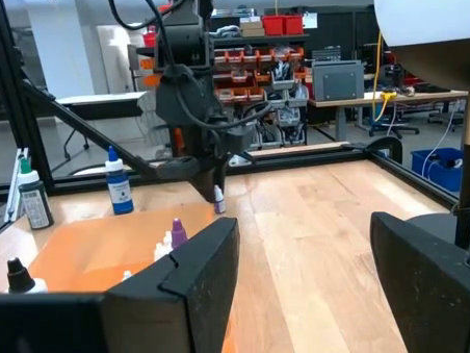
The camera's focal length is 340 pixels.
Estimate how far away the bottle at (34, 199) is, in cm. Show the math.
Physical span ≈ 11.7 cm
Opposite edges: (21, 160), (43, 227)
Span in pixels = √((43 - 21)² + (227 - 160)²) = 71 px
Depth = focal length × physical span / span in pixels = 340 × 11.7 / 71 = 56.0 cm
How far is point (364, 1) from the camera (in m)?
4.452
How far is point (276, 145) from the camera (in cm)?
238.1
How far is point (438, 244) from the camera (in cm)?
8.0
